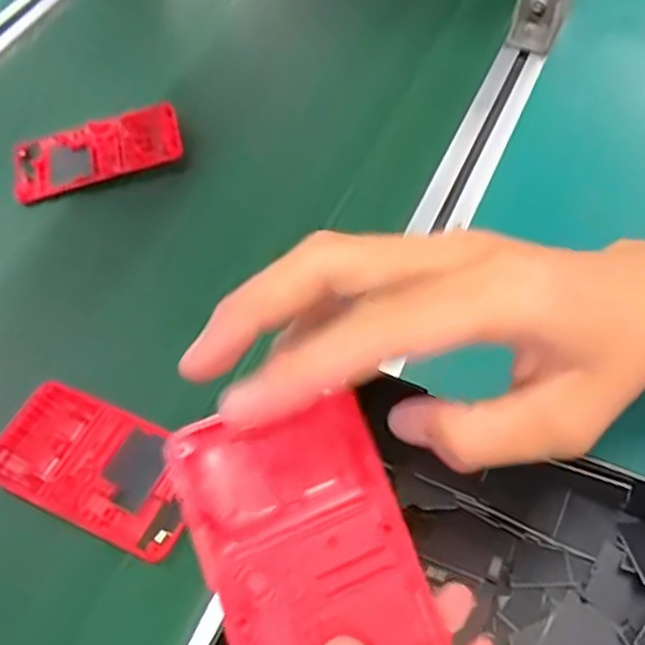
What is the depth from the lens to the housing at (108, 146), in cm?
52.2
